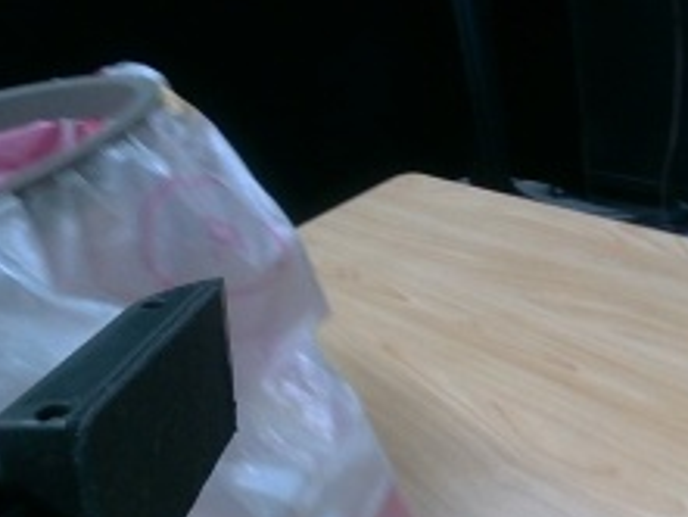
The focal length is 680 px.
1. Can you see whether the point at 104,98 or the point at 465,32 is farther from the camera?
It would be the point at 465,32.
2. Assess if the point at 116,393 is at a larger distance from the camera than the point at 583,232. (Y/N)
N
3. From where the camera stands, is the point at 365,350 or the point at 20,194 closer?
Should be the point at 20,194.
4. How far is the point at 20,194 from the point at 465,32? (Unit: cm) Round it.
It's about 155 centimeters.
